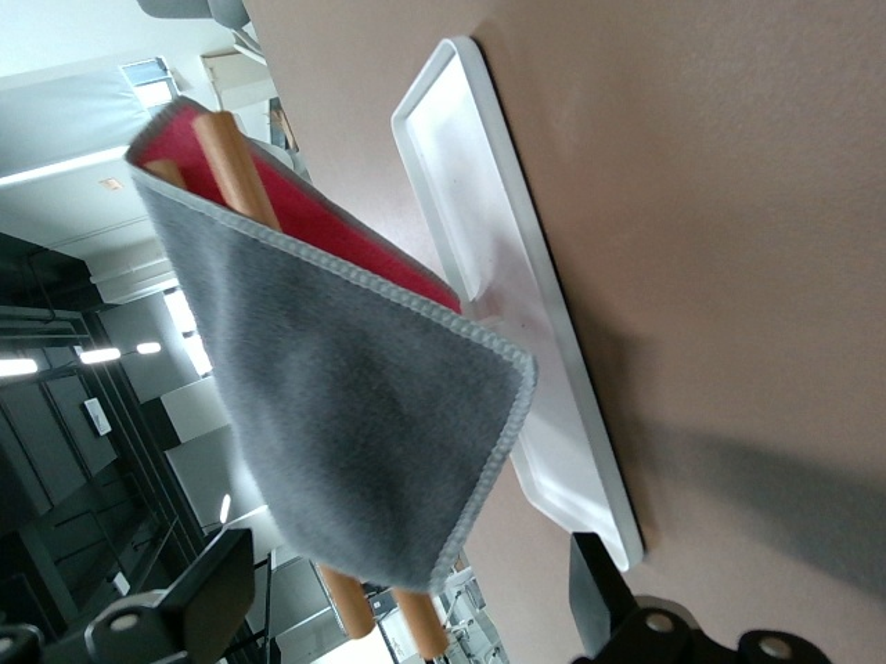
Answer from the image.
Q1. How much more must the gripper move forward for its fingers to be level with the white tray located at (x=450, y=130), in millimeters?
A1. I'd say 87 mm.

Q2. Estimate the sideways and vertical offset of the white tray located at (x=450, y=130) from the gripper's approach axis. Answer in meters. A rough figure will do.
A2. You'd move 0.01 m to the right and 0.15 m up.

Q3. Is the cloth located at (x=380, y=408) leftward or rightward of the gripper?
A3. Should be left.

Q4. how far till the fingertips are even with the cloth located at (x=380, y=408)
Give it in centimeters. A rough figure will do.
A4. About 3 cm along the axis.

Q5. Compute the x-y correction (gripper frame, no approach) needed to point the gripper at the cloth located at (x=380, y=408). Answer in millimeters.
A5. To line the gripper up with the cloth located at (x=380, y=408) in its own frame, it should move 14 mm to the left and 35 mm up.

